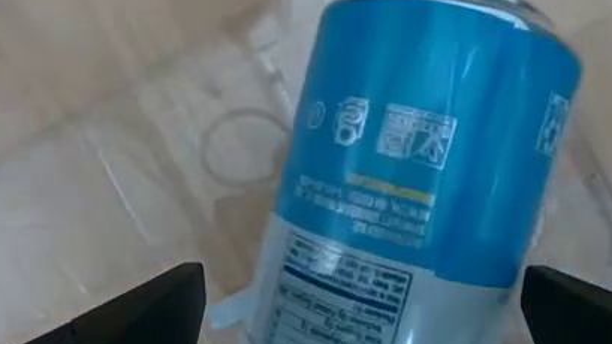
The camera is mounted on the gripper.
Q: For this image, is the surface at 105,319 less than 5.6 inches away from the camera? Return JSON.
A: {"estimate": true}
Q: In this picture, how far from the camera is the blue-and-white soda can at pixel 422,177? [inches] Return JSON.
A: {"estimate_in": 3.5}
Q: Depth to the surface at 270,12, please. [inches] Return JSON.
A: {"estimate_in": 6.4}
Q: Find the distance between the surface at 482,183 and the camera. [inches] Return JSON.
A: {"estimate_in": 3.5}
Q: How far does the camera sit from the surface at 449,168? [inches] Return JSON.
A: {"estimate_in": 3.5}
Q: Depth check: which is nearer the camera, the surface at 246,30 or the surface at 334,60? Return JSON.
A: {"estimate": "surface at 334,60"}
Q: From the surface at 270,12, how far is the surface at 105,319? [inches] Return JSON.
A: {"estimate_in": 4.7}
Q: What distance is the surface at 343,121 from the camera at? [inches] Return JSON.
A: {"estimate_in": 3.6}
